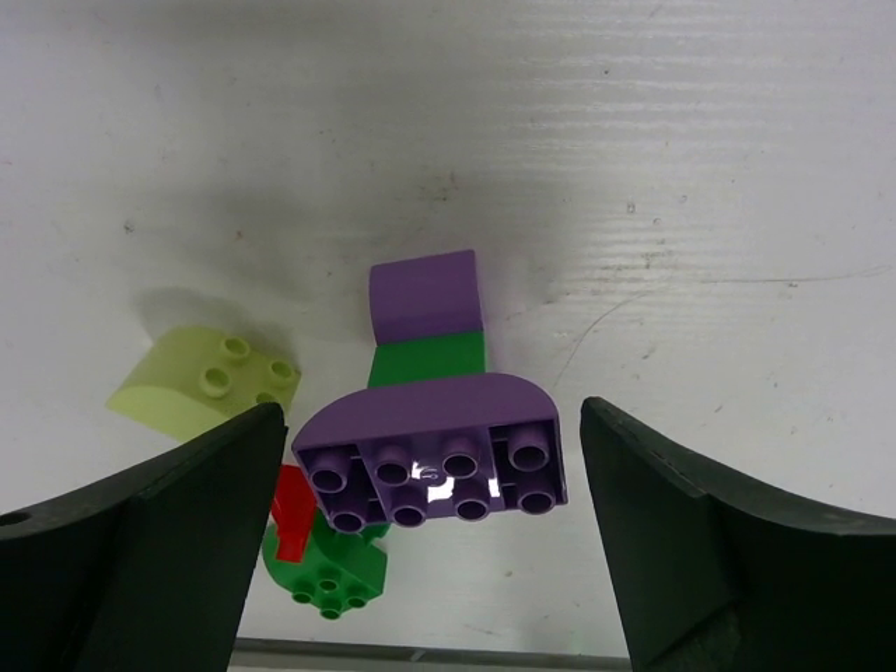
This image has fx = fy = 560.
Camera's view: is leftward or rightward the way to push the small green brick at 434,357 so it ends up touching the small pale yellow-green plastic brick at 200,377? leftward
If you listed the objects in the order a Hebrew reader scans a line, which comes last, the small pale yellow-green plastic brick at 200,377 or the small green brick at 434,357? the small pale yellow-green plastic brick
